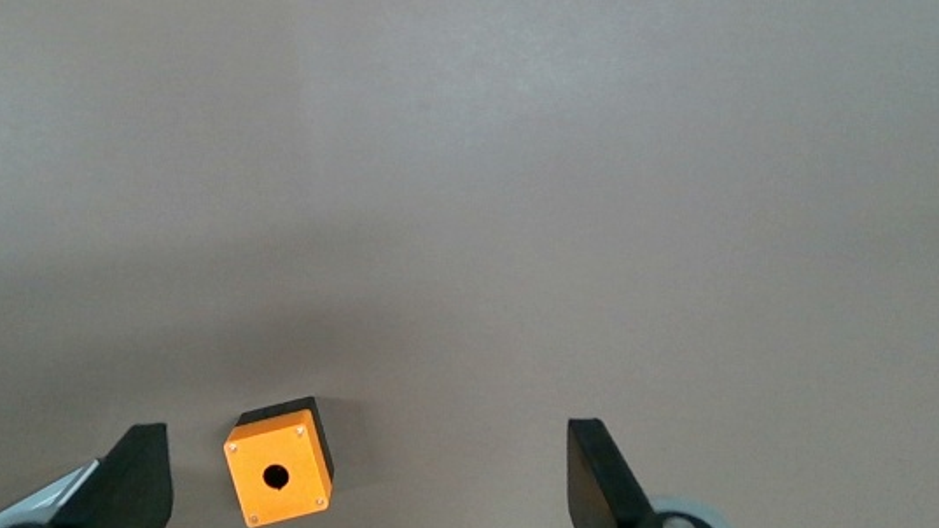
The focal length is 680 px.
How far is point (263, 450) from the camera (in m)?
0.562
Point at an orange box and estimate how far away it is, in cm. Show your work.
Location: (278, 460)
Edges: (264, 408), (294, 515)
Size in pixels = √((294 − 264)² + (515 − 408)²) = 111 px
True size ≈ 9.5 cm
Distance from the camera = focal length × true size ÷ size in pixels = 680 × 9.5 ÷ 111 = 58.2 cm
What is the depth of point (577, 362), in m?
0.623
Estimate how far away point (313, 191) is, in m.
0.607
